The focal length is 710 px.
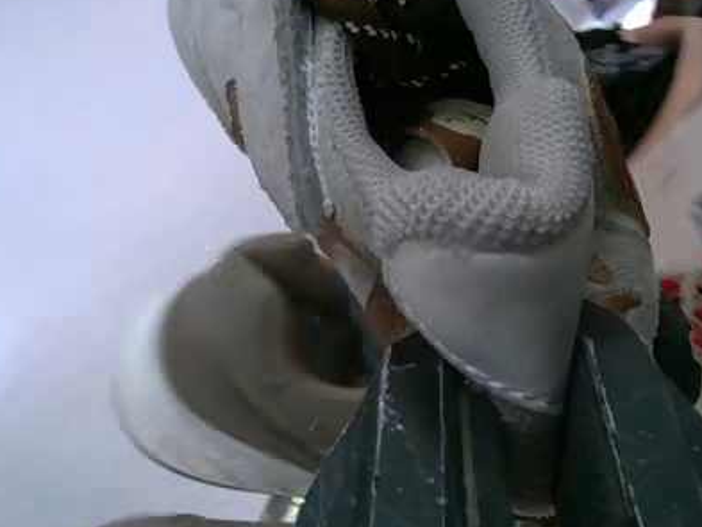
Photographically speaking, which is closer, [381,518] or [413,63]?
[381,518]

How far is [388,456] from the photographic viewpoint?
6.1 centimetres

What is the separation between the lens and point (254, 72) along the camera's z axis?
0.324ft

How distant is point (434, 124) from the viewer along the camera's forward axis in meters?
0.092

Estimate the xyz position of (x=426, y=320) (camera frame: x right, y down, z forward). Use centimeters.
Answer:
(0.7, 0.6, 6.9)

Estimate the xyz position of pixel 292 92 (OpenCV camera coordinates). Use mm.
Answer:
(-7, -21, 87)

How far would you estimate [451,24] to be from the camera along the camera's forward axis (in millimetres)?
96

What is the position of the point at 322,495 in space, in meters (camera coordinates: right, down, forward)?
(-0.002, 0.021, 0.063)

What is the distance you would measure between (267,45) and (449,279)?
4.6 cm

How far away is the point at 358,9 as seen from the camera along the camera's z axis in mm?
86

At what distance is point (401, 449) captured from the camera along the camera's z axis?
2.42 inches

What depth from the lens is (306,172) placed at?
86mm

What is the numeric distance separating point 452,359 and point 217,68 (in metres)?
0.068

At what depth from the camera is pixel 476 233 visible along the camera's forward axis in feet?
0.210

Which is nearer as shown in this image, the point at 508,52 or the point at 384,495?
the point at 384,495

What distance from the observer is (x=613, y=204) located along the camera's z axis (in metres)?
0.098

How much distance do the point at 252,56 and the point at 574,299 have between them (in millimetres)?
57

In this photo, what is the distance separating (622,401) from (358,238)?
1.28 inches

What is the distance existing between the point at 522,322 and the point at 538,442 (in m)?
0.014

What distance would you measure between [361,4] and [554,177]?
3.5cm
